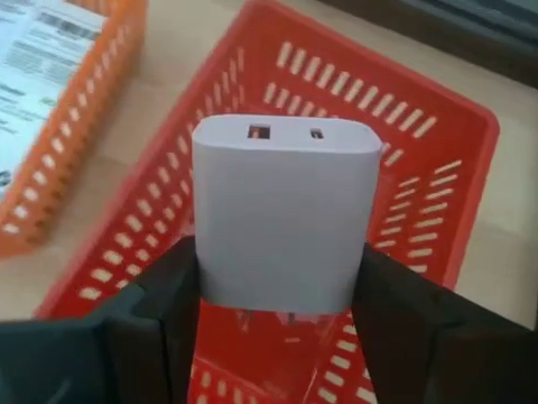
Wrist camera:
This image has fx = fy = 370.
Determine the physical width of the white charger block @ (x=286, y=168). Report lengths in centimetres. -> Just about 3.9 centimetres.
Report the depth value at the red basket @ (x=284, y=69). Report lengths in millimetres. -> The red basket @ (x=284, y=69) sits about 164 millimetres away.
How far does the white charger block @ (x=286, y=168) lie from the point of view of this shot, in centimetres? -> About 7.6 centimetres.
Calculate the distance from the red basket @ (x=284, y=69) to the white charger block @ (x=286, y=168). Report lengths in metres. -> Estimated: 0.102 metres.
